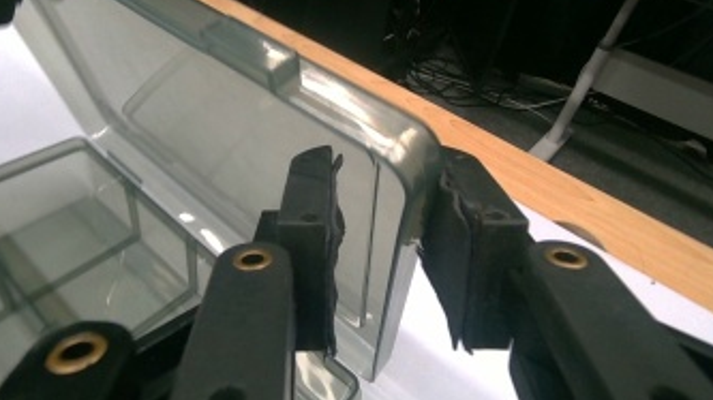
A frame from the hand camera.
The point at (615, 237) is 0.0 centimeters above the work surface.
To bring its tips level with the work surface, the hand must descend 13.2 centimeters.
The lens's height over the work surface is 19.9 centimeters.
